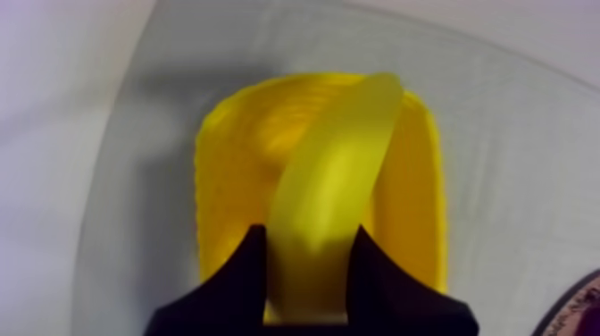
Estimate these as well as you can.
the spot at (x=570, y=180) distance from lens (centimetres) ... 34.4
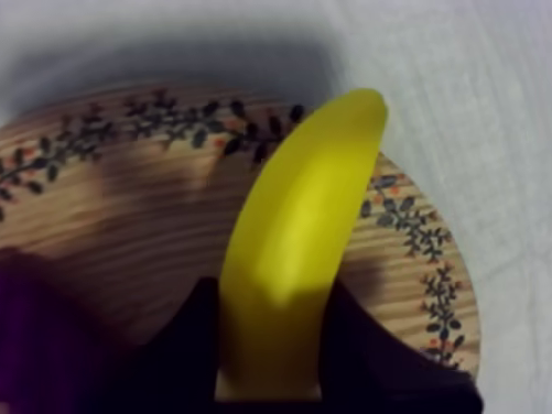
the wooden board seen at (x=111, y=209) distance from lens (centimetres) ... 17.2
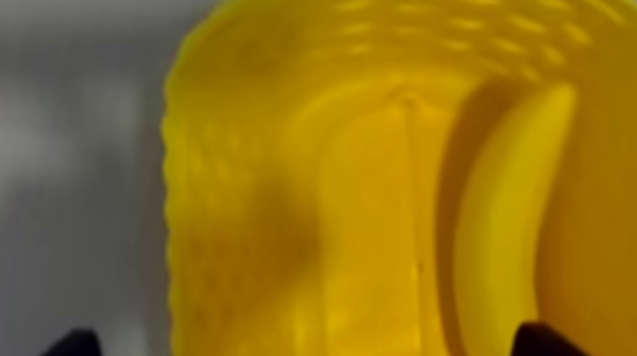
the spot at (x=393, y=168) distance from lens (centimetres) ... 32.6
